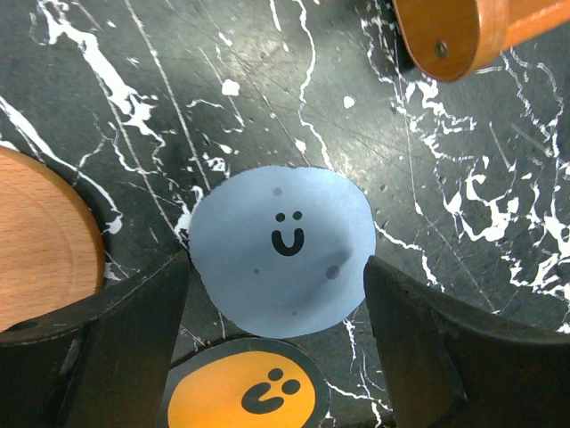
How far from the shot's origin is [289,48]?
134mm

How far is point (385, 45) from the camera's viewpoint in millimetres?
141

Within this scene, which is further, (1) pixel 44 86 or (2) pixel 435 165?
(2) pixel 435 165

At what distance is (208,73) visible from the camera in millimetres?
132

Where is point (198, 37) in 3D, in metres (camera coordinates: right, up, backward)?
(-0.030, 0.065, -0.127)

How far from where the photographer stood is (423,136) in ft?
0.510

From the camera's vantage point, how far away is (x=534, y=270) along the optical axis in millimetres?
190

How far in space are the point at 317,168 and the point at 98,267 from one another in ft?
0.321

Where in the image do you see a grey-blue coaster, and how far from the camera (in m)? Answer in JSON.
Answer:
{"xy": [283, 251], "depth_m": 0.158}

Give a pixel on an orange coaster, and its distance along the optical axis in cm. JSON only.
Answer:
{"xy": [245, 392], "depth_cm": 17.5}

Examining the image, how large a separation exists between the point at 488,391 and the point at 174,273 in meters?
0.100

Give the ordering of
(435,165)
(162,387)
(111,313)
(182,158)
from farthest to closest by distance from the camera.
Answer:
(435,165) → (182,158) → (162,387) → (111,313)

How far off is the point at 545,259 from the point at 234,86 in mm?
188

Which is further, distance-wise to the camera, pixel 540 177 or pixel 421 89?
pixel 540 177

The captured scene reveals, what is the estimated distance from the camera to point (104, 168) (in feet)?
0.439

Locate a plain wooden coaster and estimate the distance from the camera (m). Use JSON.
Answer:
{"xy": [40, 242], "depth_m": 0.131}

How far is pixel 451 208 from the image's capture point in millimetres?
169

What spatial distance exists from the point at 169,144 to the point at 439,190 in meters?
0.123

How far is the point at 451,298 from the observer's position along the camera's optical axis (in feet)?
0.313

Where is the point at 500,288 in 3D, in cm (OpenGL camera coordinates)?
(12.2, -4.0, -18.9)
